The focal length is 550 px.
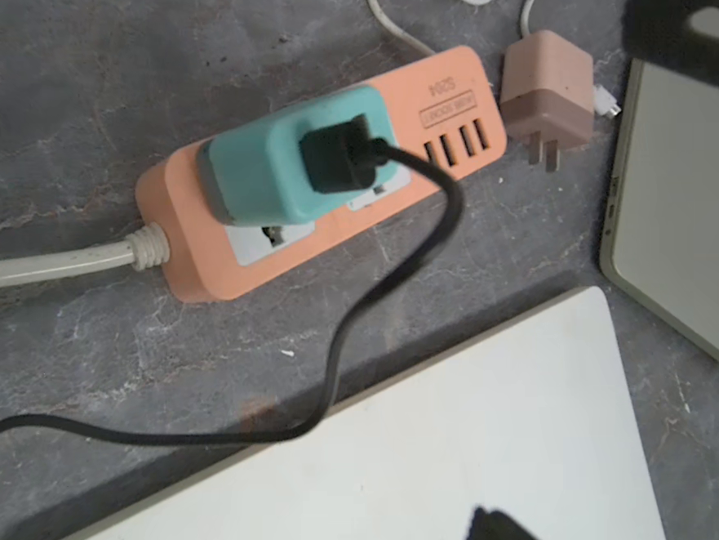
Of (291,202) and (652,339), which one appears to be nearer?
(291,202)

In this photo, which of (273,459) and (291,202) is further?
(273,459)

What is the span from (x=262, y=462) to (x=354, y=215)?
0.295ft

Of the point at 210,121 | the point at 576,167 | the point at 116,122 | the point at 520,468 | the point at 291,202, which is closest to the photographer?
the point at 291,202

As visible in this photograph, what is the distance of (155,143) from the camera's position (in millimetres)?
188

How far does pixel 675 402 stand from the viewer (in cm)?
39.0

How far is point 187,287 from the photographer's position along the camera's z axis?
0.178 metres

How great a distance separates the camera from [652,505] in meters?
0.347

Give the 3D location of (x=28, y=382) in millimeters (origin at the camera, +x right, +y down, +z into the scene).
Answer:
(-105, 35, 158)

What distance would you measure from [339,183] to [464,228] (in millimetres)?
155

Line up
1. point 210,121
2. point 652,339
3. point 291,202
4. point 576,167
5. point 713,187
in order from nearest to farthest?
point 291,202, point 210,121, point 576,167, point 652,339, point 713,187

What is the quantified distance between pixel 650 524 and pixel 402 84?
260 millimetres

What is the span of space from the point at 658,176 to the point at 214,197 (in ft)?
0.992

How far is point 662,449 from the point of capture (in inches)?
14.88

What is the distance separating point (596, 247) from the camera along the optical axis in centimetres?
35.4

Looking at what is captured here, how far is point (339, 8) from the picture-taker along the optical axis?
246 millimetres

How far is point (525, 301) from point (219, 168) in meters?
0.202

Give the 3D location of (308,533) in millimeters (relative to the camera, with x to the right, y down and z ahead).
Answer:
(-21, 90, 210)

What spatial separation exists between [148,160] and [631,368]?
298mm

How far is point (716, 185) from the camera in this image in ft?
1.371

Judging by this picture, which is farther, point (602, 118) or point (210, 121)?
point (602, 118)

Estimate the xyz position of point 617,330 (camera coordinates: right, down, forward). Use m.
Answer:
(0.137, 0.030, 0.358)

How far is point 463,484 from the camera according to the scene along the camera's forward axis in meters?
0.260
